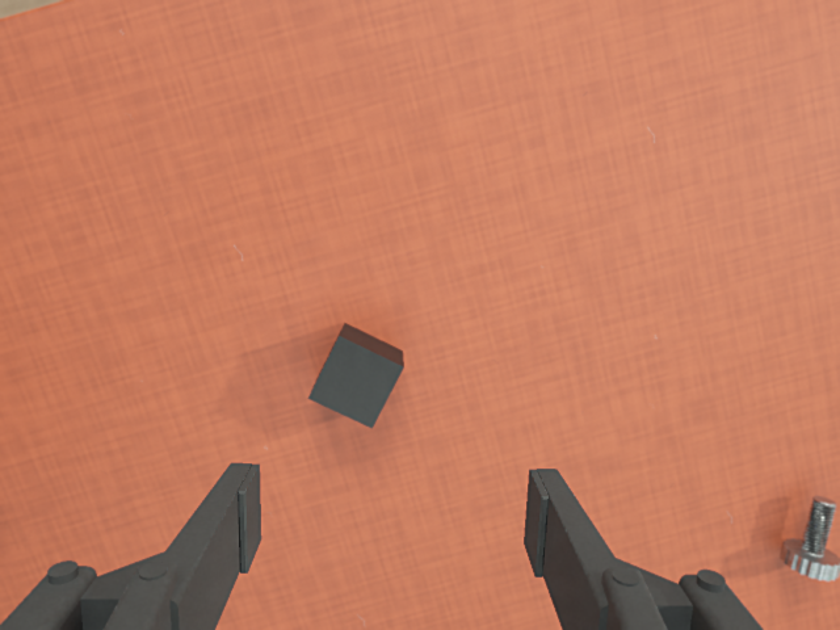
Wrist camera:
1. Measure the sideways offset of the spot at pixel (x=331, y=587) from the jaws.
Left by 3.3 centimetres
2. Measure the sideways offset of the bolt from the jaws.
Right by 19.4 centimetres
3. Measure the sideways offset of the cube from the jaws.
Left by 1.6 centimetres
